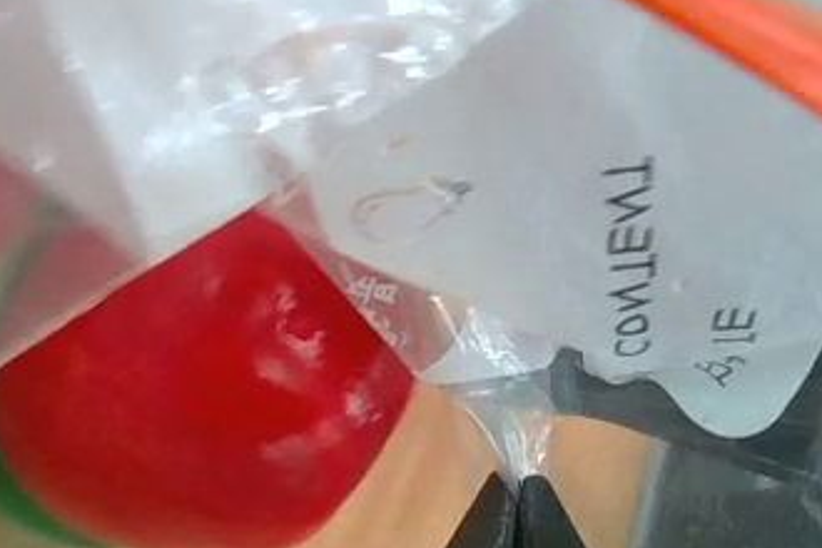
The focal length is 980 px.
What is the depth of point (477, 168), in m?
0.11
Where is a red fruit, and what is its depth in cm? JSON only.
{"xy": [198, 419], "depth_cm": 15.5}
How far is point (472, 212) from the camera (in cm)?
11.2
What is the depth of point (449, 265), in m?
0.12
